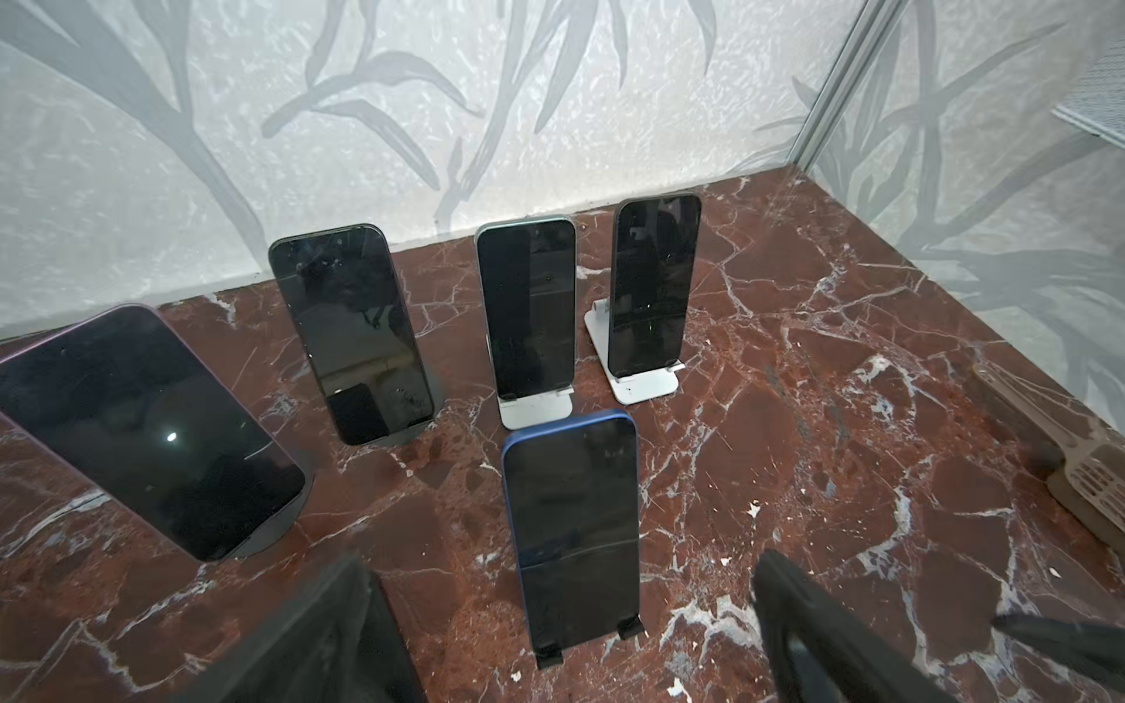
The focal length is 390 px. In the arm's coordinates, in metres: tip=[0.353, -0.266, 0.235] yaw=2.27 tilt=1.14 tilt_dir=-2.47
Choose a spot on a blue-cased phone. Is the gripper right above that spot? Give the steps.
Blue-cased phone: at (568, 462)
Going straight down, the gripper lands at: (538, 637)
Gap right in the picture ~ 0.011 m
Gap up in the picture ~ 0.063 m
Picture right, in the arm's axes = (cos(yaw), sin(yaw)) = (cos(2.27), sin(2.27)) = (-0.644, 0.765)
Picture up, in the arm's axes = (-sin(yaw), cos(yaw)) = (-0.765, -0.644)
Move = gap right * picture right + gap up * picture up = 0.011 * (-0.644, 0.765) + 0.063 * (-0.765, -0.644) = (-0.055, -0.032) m
Target = tip + move = (0.353, -0.266) + (-0.055, -0.032) = (0.298, -0.298) m
Distance to move = sqrt((-0.055)**2 + (-0.032)**2) = 0.064 m
Lined up (within 0.02 m)? 0.064 >= 0.02, so no
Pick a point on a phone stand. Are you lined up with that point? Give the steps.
Phone stand: at (548, 406)
Going straight down, the gripper lands at: (538, 637)
Gap right in the picture ~ 0.004 m
Gap up in the picture ~ 0.170 m
Picture right, in the arm's axes = (cos(yaw), sin(yaw)) = (cos(2.27), sin(2.27)) = (-0.644, 0.765)
Picture up, in the arm's axes = (-sin(yaw), cos(yaw)) = (-0.765, -0.644)
Move = gap right * picture right + gap up * picture up = 0.004 * (-0.644, 0.765) + 0.170 * (-0.765, -0.644) = (-0.133, -0.106) m
Target = tip + move = (0.353, -0.266) + (-0.133, -0.106) = (0.220, -0.372) m
Distance to move = sqrt((-0.133)**2 + (-0.106)**2) = 0.170 m
Lined up (within 0.02 m)? 0.170 >= 0.02, so no
